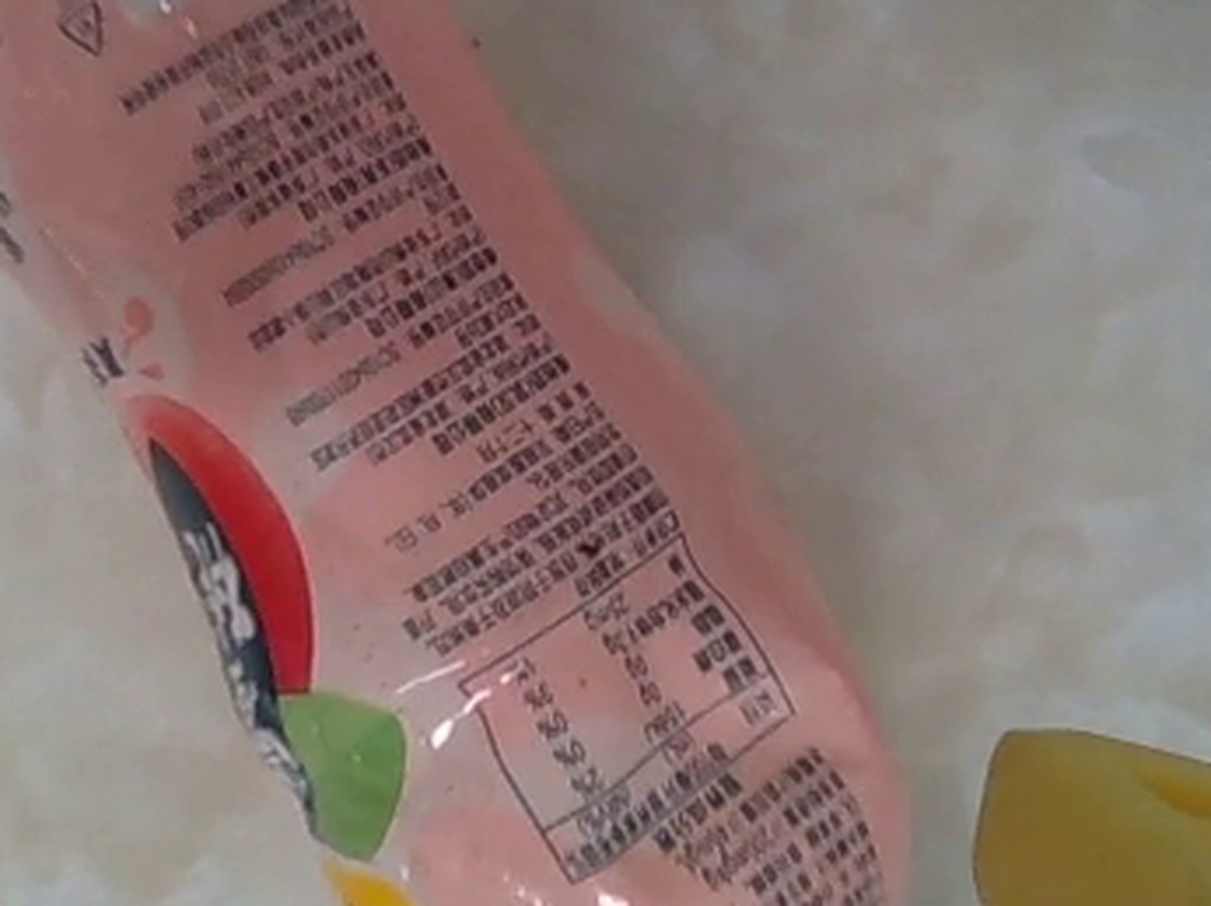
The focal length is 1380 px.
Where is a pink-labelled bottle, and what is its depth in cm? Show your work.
Position in the image: (334, 372)
Endpoints: (177, 530), (615, 274)
Size in the image = √((615 − 177)² + (530 − 274)²) = 507 px
Physical size ≈ 5.9 cm
Distance from the camera = focal length × physical size / size in the image = 1380 × 5.9 / 507 = 16.1 cm
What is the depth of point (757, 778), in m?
0.138
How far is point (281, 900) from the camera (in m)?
0.201
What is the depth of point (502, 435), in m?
0.144
